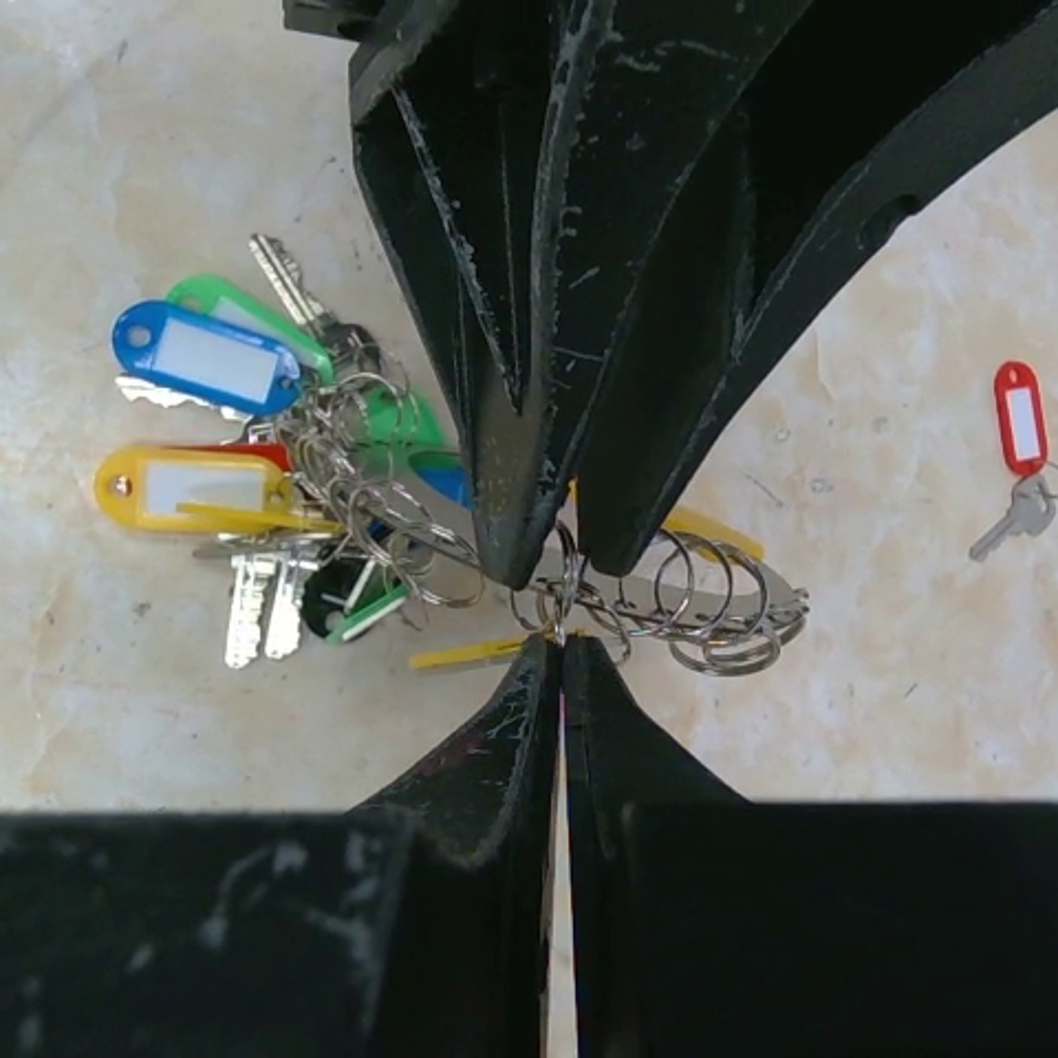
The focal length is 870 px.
width of the blue tag at 173,347? Answer in a sentence. -> A gripper closing on the blue tag at 173,347 needs an opening of about 21 mm.
Planning a pinch grasp: is the yellow tag at 146,486 narrower than the 40 mm finger gap? Yes or no? -> Yes.
Looking at this picture, how long is the yellow tag at 146,486? Answer in a sentence. -> The true length of the yellow tag at 146,486, not its pixel size, is 50 mm.
Depth reading at the blue tag at 173,347? Answer in a sentence. -> The blue tag at 173,347 is at a depth of 229 mm.
Depth-wise, which is further back, the yellow tag at 146,486 or the red-tagged key at 1019,391? Answer in a sentence. -> Of the yellow tag at 146,486 and the red-tagged key at 1019,391, the more remote from the camera is the red-tagged key.
